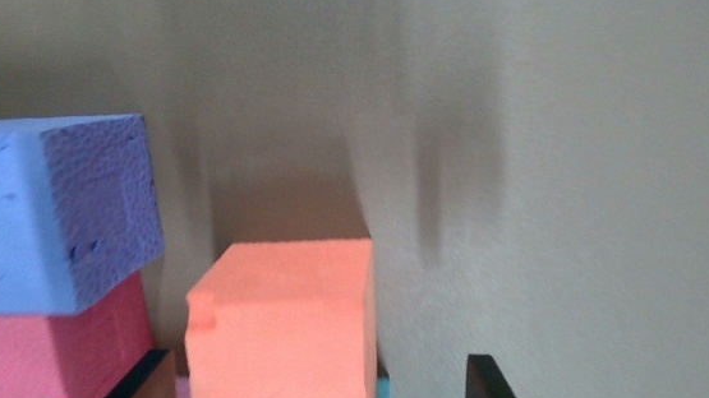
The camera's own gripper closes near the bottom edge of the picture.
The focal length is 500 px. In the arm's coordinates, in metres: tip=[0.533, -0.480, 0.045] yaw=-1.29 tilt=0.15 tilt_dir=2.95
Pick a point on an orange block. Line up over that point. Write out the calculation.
Orange block: at (284, 374)
Where the gripper would land: (321, 379)
Error right in the picture ≈ -0.009 m
Error up in the picture ≈ 0.011 m
Picture right, in the arm's axes = (cos(yaw), sin(yaw)) = (cos(-1.29), sin(-1.29)) = (0.277, -0.961)
Picture up, in the arm's axes = (-sin(yaw), cos(yaw)) = (0.961, 0.277)
Move = error right × picture right + error up × picture up = -0.009 × (0.277, -0.961) + 0.011 × (0.961, 0.277) = (0.008, 0.012) m
Target = tip + move = (0.533, -0.480) + (0.008, 0.012) = (0.541, -0.468) m
Length of the move = √(0.008² + 0.012²) = 0.014 m
Lined up to begin with (within 0.02 m)? 0.014 < 0.02, so yes
